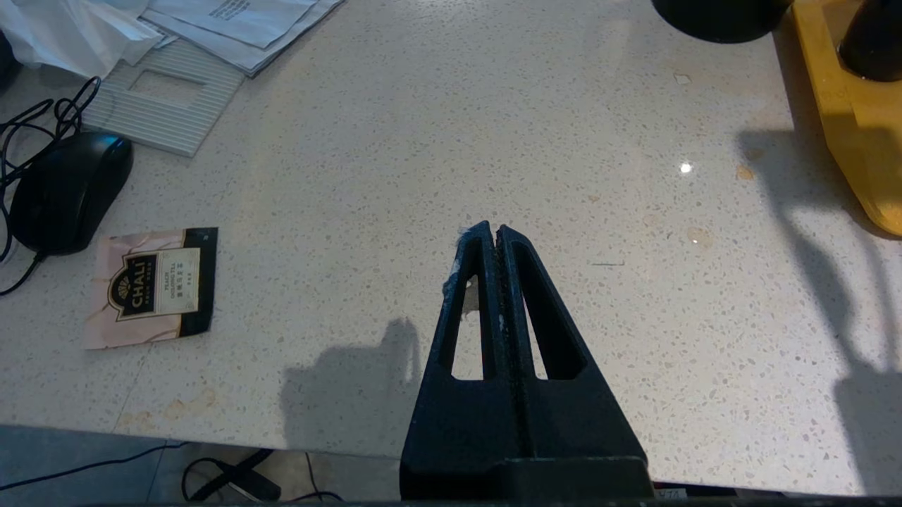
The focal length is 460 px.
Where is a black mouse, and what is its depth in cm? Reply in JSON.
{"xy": [76, 174], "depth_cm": 36.3}
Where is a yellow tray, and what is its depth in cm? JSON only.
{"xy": [860, 103], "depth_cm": 41.0}
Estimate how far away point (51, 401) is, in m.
0.32
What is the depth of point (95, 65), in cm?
41.3
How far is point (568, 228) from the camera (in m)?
0.36
